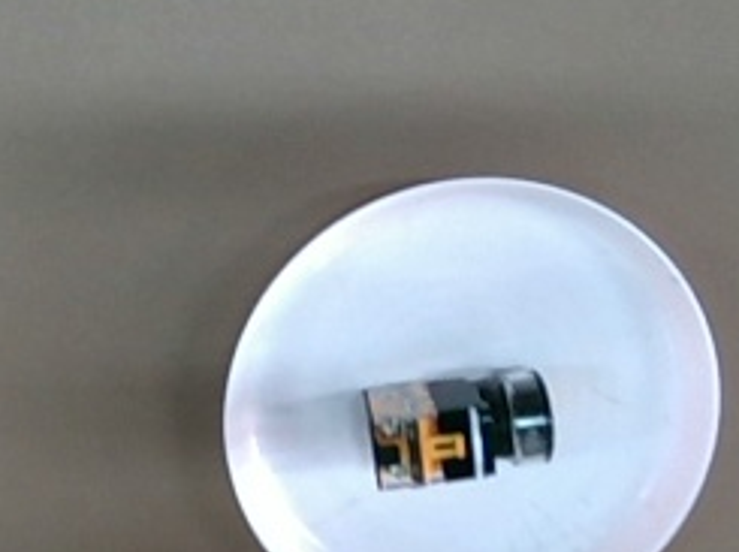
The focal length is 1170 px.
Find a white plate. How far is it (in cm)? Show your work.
Location: (435, 279)
Endpoints: (224, 410), (716, 410)
Span in pixels = 716 - 224 = 492 px
Real span ≈ 18.5 cm
Depth = focal length * real span / span in pixels = 1170 * 18.5 / 492 = 44.0 cm
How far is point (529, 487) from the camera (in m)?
0.464
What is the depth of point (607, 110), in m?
0.421
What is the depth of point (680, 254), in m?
0.437
